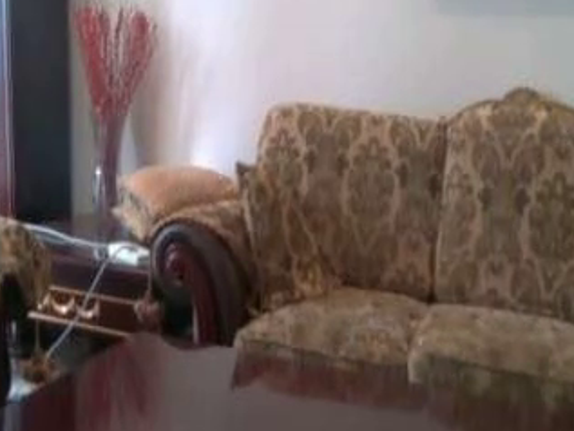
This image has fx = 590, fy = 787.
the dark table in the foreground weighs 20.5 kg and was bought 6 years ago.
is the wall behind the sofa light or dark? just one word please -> light
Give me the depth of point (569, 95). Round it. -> 2.3 m or so.
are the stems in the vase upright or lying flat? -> standing upright
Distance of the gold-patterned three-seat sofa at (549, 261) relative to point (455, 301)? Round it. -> It's about 0.3 m.
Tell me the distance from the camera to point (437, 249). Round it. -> The depth is 2.2 m.
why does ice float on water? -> ice floats because it's less dense than liquid water.
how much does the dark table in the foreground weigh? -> it weighs 20.5 kg.
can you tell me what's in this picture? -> it's a living room with an ornate brownish-gold sofa, a shiny dark table in front, and a side table holding a vase of red stems.
